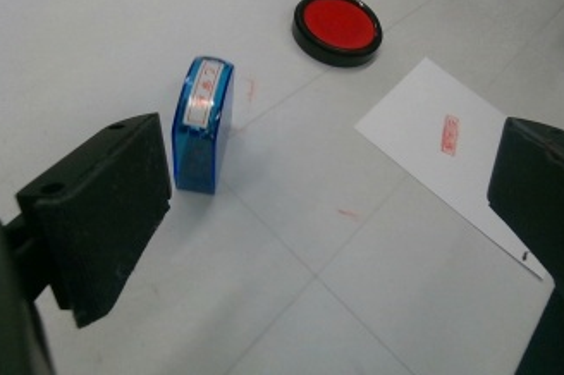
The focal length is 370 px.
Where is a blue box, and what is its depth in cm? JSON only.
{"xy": [202, 122], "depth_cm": 16.2}
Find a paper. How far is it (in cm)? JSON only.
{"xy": [432, 124], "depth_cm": 26.5}
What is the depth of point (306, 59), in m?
0.269
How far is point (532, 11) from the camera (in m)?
0.375
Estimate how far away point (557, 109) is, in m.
0.308
